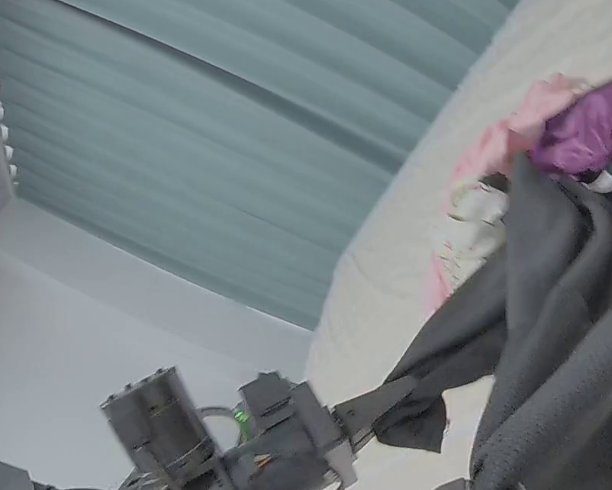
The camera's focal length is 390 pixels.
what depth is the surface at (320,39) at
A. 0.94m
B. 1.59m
B
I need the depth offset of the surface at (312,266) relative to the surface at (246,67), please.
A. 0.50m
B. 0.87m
B
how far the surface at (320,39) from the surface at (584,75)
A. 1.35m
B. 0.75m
A
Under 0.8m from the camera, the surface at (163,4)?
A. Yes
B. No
B
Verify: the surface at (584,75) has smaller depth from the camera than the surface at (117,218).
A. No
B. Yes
B
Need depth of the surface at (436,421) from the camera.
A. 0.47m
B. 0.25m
B
